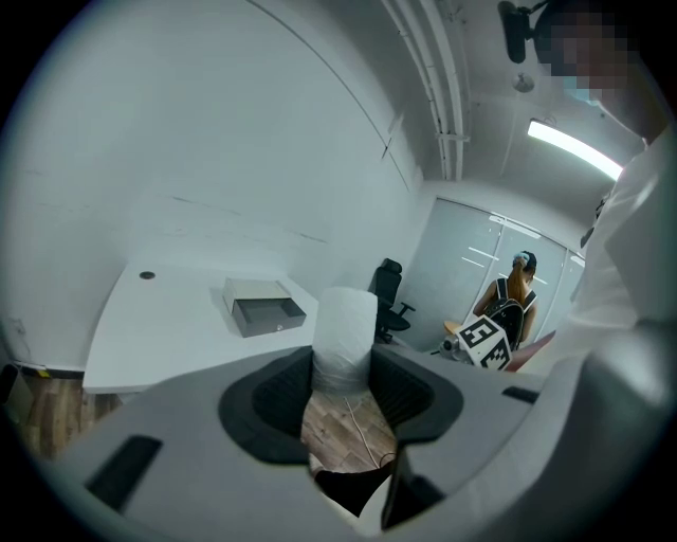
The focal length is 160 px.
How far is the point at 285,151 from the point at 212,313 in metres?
0.790

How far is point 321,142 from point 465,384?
1106mm

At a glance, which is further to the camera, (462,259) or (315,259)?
(462,259)

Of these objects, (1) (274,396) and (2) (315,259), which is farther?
(2) (315,259)

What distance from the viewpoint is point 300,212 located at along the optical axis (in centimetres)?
91.0

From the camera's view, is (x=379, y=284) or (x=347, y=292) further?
(x=379, y=284)

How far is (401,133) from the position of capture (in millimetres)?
1315

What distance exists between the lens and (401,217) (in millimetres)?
2043

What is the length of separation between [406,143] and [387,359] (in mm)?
2162

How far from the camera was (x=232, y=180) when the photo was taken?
55.6 centimetres

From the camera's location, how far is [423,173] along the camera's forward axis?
2142 mm

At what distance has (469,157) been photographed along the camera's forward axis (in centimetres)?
181.0

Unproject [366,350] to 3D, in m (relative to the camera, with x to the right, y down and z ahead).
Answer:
(0.016, 0.049, 0.091)

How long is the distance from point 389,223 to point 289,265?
1.363m

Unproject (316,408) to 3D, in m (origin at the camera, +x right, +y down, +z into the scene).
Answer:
(-0.164, 0.945, 0.887)

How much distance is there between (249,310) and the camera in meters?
0.503

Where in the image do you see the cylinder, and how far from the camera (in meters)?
(345, 333), 0.091 meters

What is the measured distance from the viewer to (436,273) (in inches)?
83.91
